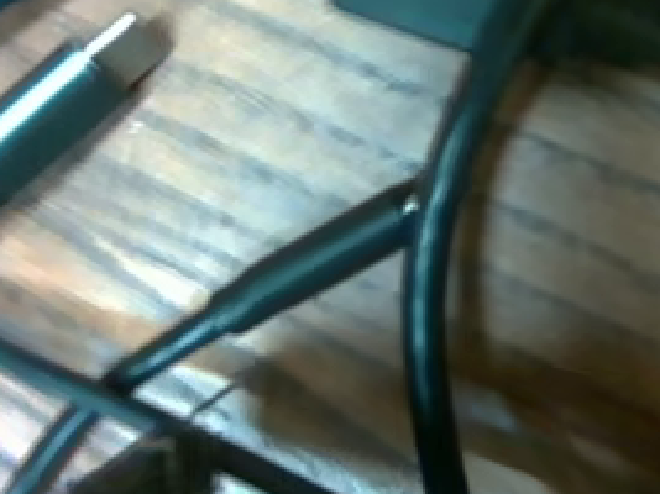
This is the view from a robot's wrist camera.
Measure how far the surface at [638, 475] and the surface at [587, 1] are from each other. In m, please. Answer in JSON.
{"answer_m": 0.060}

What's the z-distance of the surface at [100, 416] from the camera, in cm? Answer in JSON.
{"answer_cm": 12.1}

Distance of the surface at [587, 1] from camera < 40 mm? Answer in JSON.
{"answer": false}

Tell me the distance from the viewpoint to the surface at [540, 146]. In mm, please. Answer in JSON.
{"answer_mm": 96}

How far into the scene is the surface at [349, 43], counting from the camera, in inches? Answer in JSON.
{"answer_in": 3.9}

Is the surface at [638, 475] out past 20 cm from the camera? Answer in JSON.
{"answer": false}

